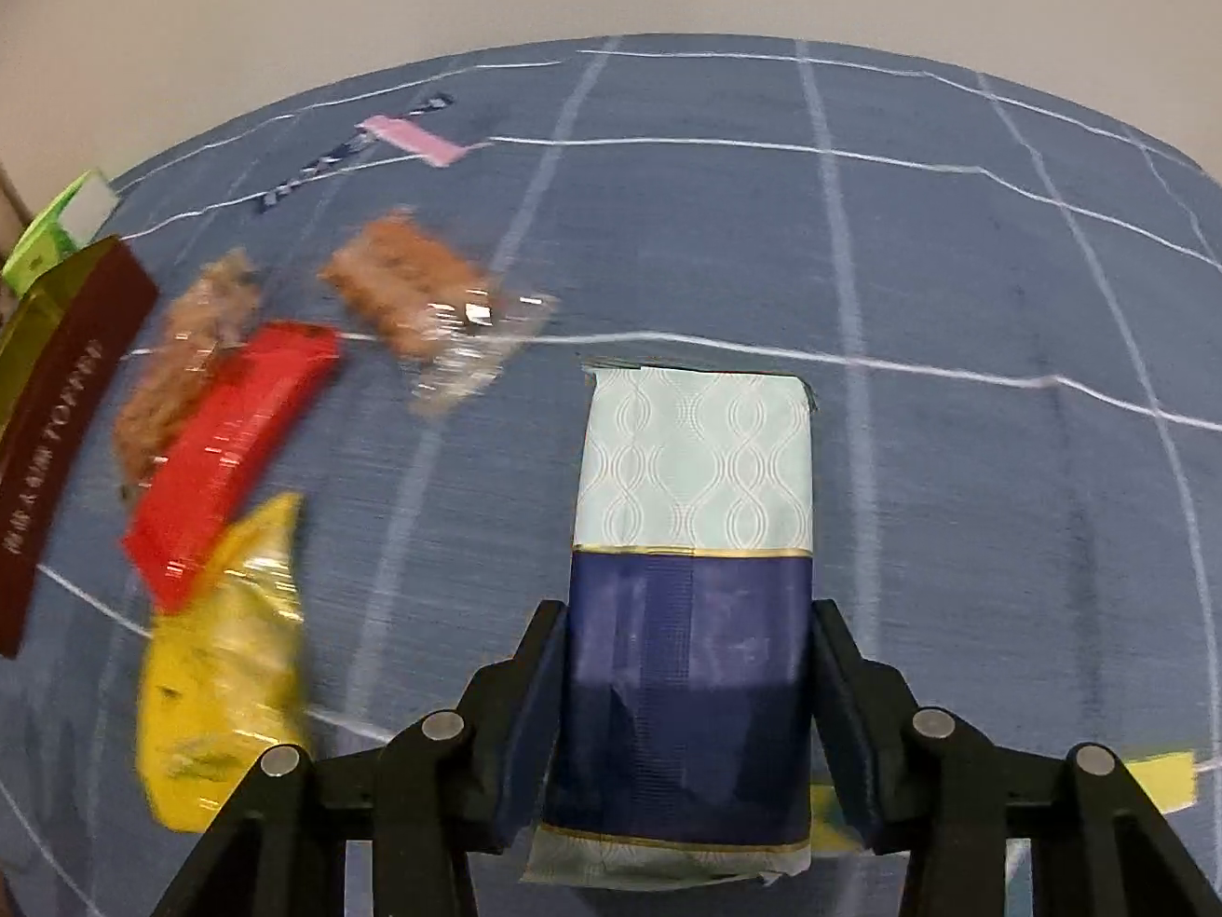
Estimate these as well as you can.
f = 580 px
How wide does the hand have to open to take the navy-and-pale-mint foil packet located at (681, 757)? 47 millimetres
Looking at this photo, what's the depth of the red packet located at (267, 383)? 157 millimetres
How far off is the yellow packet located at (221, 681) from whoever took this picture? 105 millimetres
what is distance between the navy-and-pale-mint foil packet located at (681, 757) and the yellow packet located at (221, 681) 120 millimetres
